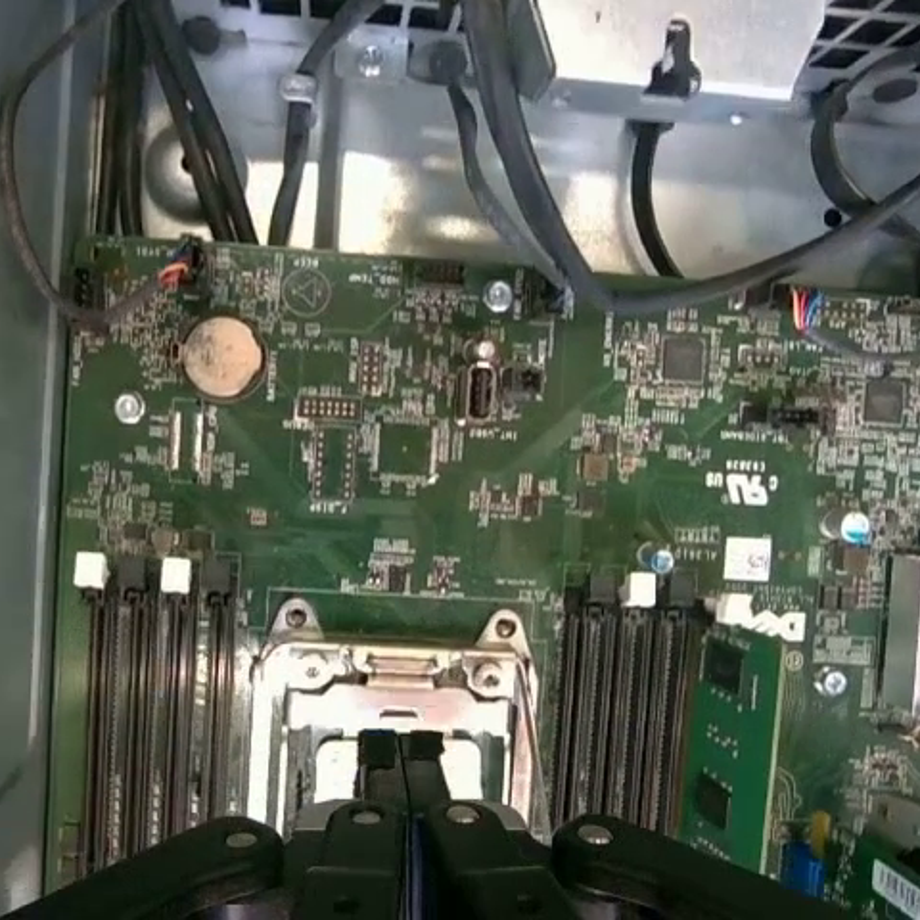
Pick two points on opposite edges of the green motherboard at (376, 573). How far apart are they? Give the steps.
Physical span ≈ 22.7 cm
Edge pixels: (58, 562), (903, 593)
Span in the image = √((903 − 58)² + (593 − 562)²) = 846 px
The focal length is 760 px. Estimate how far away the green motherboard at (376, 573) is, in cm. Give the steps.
Distance = focal length × physical span / span in the image = 760 × 22.7 / 846 = 20.4 cm
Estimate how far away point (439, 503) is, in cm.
20.3
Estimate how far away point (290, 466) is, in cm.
20.0
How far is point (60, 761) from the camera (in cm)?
19.8
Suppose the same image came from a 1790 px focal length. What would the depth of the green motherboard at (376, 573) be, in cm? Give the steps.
Distance = focal length × physical span / span in the image = 1790 × 22.7 / 846 = 48.0 cm
